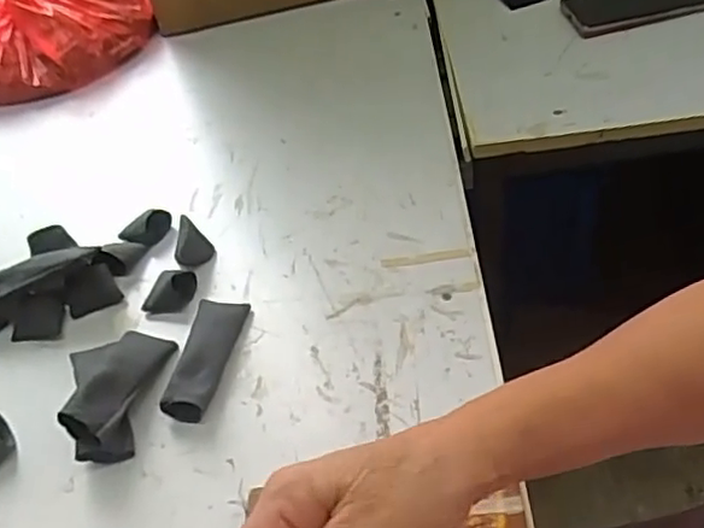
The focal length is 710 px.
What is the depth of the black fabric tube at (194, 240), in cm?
61.9
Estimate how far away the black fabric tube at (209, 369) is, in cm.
54.7
